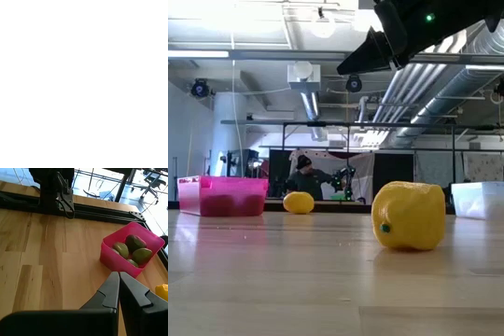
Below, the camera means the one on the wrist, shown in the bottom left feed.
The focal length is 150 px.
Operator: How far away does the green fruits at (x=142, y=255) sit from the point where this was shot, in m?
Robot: 0.417
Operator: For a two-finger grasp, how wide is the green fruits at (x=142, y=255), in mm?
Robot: 49
